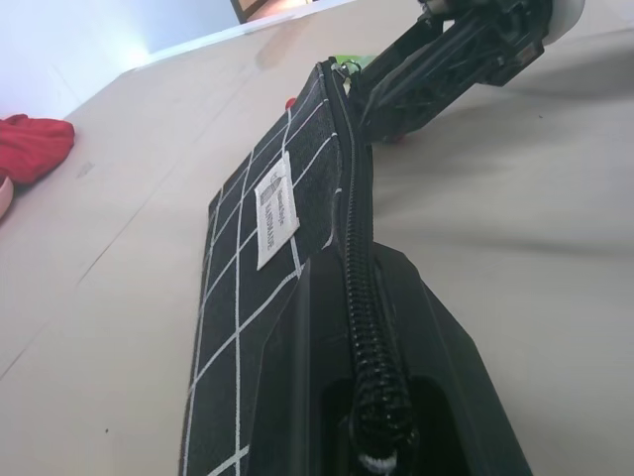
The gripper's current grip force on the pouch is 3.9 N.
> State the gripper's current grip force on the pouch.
The gripper's current grip force on the pouch is 3.9 N.
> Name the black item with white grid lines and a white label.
A zippered fabric pouch
> Distance from camera: which is greater, the spot at <15, 365> or the zipper located at <359, 268>?
spot at <15, 365>
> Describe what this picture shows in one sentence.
A black fabric pouch with a white grid pattern and a zipper is held upright over a pale surface between black gripper parts, with some red cloth off to the left.
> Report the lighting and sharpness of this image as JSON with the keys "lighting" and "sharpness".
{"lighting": "bright, with a glare at the upper left", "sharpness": "somewhat soft"}
